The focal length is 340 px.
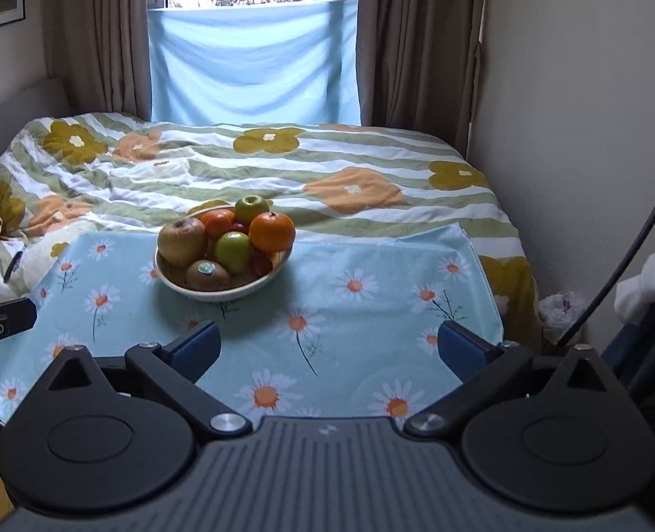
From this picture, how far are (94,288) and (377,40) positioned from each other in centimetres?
146.3

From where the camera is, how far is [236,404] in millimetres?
322

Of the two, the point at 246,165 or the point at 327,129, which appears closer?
the point at 246,165

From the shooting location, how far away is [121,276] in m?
0.45

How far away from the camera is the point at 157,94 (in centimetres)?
152.5

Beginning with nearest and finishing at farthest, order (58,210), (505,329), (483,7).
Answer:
(505,329)
(58,210)
(483,7)

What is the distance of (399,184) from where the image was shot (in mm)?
1033

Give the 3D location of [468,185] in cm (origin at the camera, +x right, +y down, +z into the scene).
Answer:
(45.8, -25.6, 101.1)

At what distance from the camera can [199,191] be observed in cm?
100.1

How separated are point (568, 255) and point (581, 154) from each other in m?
0.29

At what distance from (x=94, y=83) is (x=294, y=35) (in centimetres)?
108.2

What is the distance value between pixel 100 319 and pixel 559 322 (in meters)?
0.98

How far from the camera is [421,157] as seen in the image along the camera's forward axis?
1208 millimetres

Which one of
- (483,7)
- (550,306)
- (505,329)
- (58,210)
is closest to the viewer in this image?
(505,329)

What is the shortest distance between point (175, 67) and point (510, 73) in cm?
159.6

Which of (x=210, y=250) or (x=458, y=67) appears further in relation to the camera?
(x=458, y=67)

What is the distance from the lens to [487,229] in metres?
0.81

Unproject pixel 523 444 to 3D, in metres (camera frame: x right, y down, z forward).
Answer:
(0.035, 0.033, 0.047)

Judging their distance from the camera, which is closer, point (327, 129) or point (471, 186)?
point (471, 186)

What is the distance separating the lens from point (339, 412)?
12.63 inches

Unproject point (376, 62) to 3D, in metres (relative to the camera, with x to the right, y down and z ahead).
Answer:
(0.227, -0.929, 1.350)

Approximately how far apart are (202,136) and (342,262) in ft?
3.44

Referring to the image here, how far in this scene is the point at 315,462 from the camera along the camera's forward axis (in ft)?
0.16
